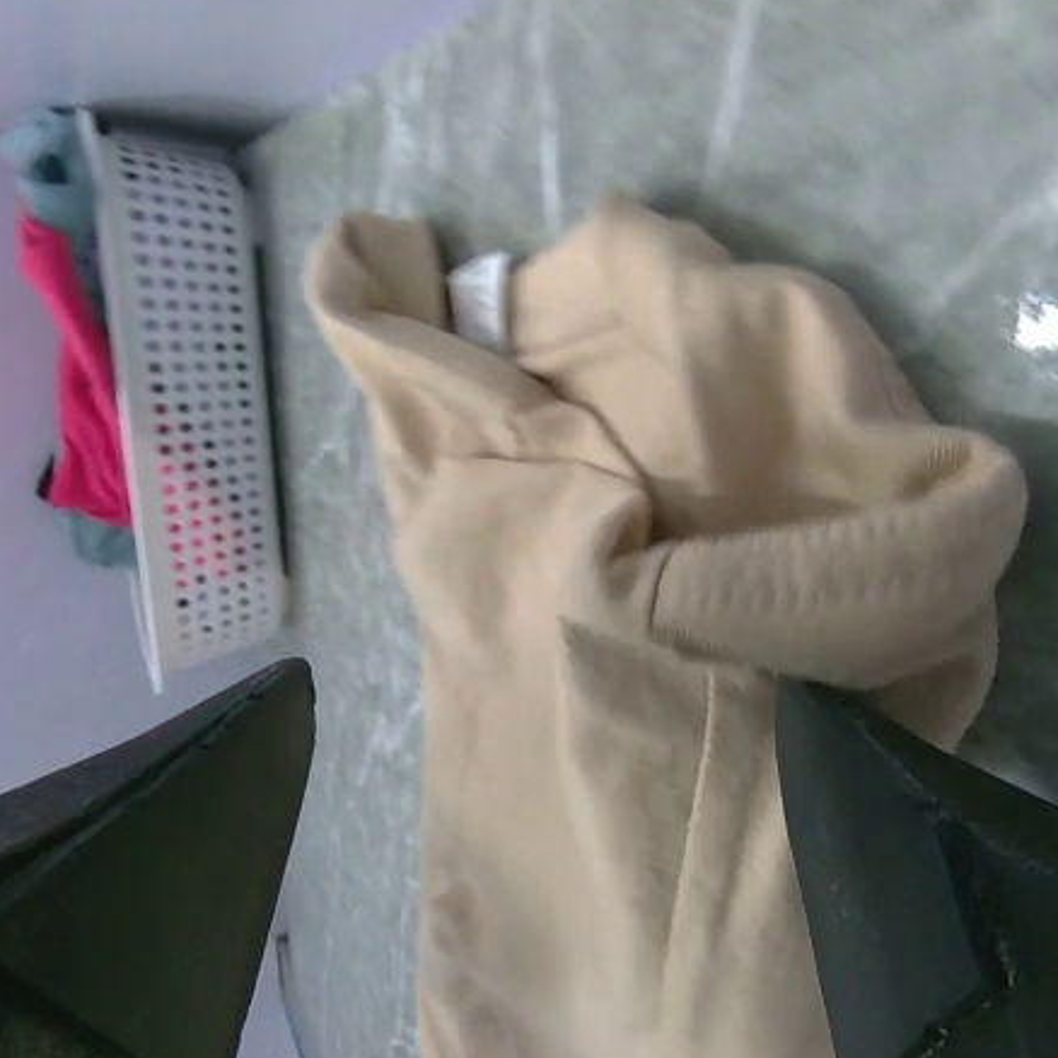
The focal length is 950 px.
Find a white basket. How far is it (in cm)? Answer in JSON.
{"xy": [177, 240], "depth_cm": 52.3}
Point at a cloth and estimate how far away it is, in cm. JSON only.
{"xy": [682, 503], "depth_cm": 16.7}
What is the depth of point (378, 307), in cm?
27.4
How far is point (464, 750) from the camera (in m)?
0.29
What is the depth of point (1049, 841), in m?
0.08
